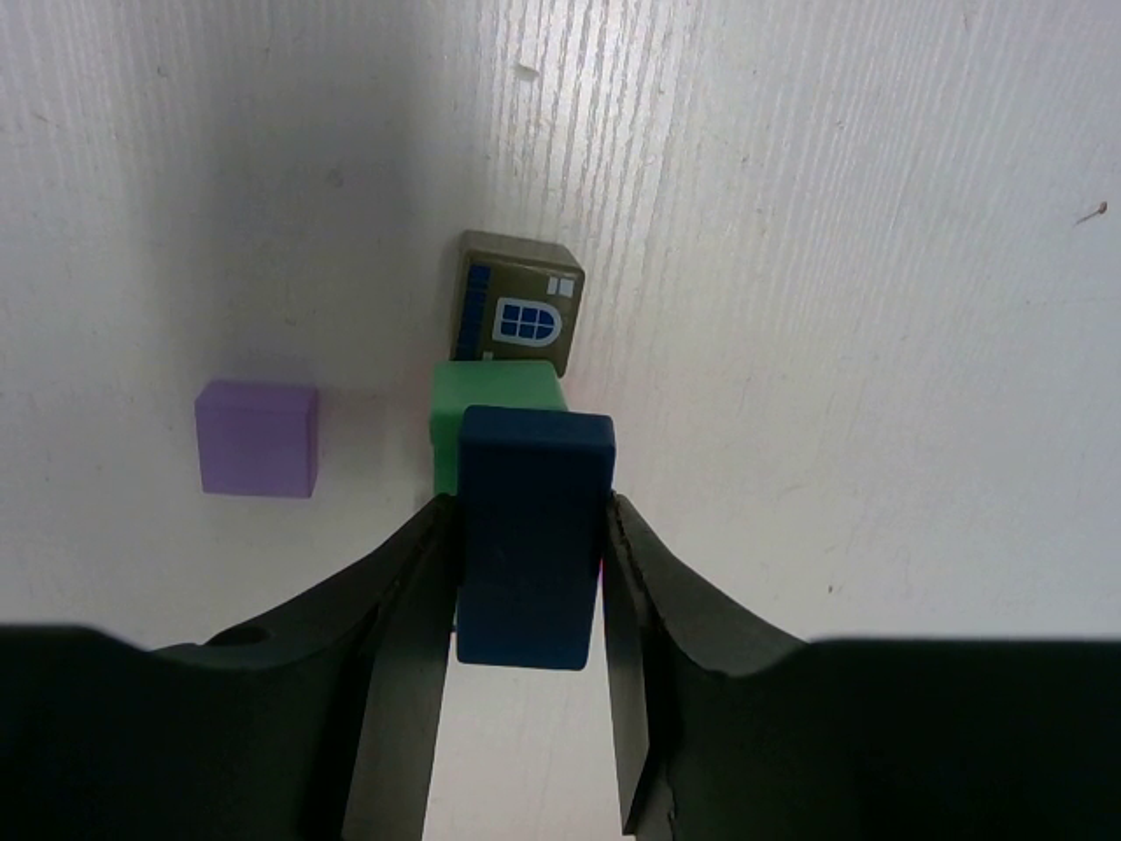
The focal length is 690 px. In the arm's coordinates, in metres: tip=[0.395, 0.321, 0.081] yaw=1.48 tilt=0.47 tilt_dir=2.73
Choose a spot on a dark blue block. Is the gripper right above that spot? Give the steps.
Dark blue block: at (533, 535)
Where the gripper would land: (531, 507)
Gap right in the picture: about -0.001 m
Gap up in the picture: about -0.001 m
Picture right, in the arm's axes = (cos(yaw), sin(yaw)) = (cos(1.48), sin(1.48)) = (0.091, 0.996)
Picture up, in the arm's axes = (-sin(yaw), cos(yaw)) = (-0.996, 0.091)
Move = gap right * picture right + gap up * picture up = -0.001 * (0.091, 0.996) + (-0.001) * (-0.996, 0.091) = (0.001, -0.001) m
New position = tip + move = (0.395, 0.321) + (0.001, -0.001) = (0.396, 0.320) m
Distance to move = sqrt(0.001^2 + (-0.001)^2) = 0.001 m
Lined up (within 0.02 m)? 0.001 < 0.02, so yes
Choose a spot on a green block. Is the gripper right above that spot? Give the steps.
Green block: at (498, 389)
Where the gripper would land: (531, 507)
Gap right in the picture: about -0.005 m
Gap up in the picture: about 0.021 m
Picture right, in the arm's axes = (cos(yaw), sin(yaw)) = (cos(1.48), sin(1.48)) = (0.091, 0.996)
Picture up, in the arm's axes = (-sin(yaw), cos(yaw)) = (-0.996, 0.091)
Move = gap right * picture right + gap up * picture up = -0.005 * (0.091, 0.996) + 0.021 * (-0.996, 0.091) = (-0.021, -0.003) m
New position = tip + move = (0.395, 0.321) + (-0.021, -0.003) = (0.374, 0.318) m
Distance to move = sqrt((-0.021)^2 + (-0.003)^2) = 0.021 m
Lined up (within 0.02 m)? 0.021 >= 0.02, so no
